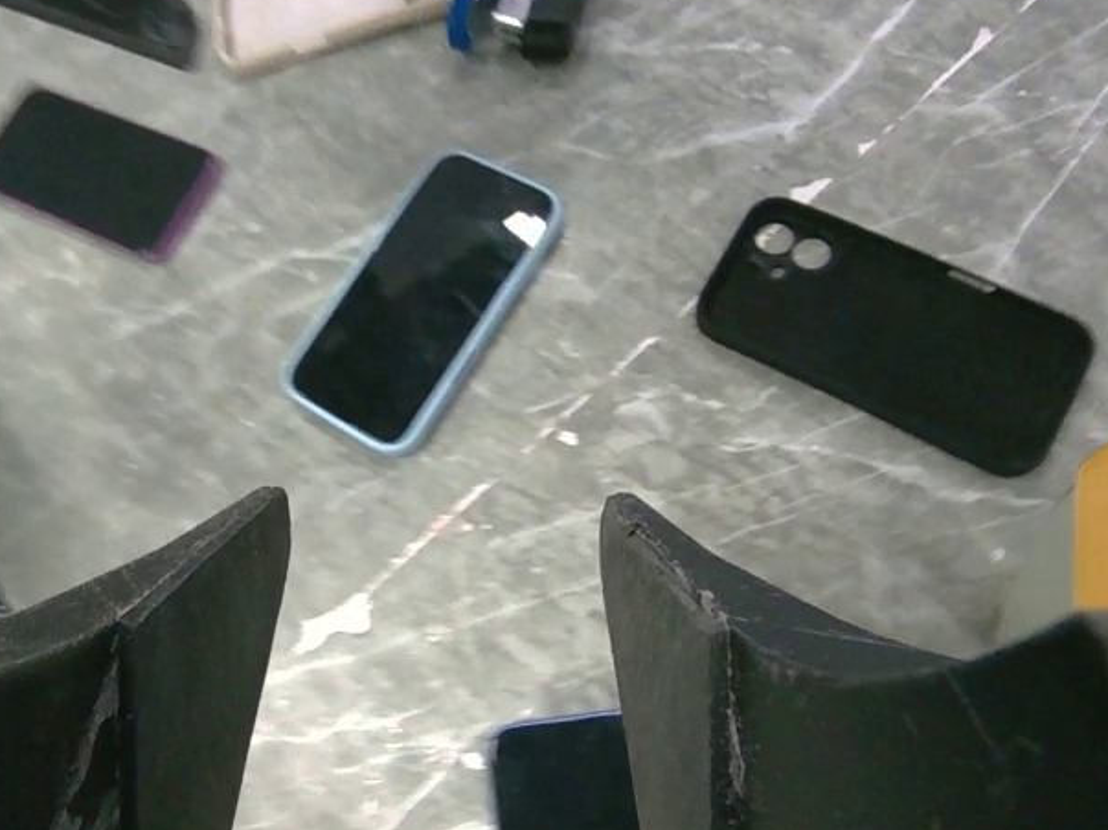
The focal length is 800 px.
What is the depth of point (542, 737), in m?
0.319
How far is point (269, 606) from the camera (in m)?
0.134
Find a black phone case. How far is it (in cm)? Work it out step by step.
Location: (892, 329)
Opposite edges: (726, 252), (1066, 411)
Size in pixels = sqrt((1066 - 726)**2 + (411 - 252)**2) = 375 px
Actual size ~ 15.2 cm
Distance from the camera = focal length * actual size / size in pixels = 800 * 15.2 / 375 = 32.4 cm
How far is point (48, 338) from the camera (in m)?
0.428
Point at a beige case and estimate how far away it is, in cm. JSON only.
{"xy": [291, 17], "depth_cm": 46.3}
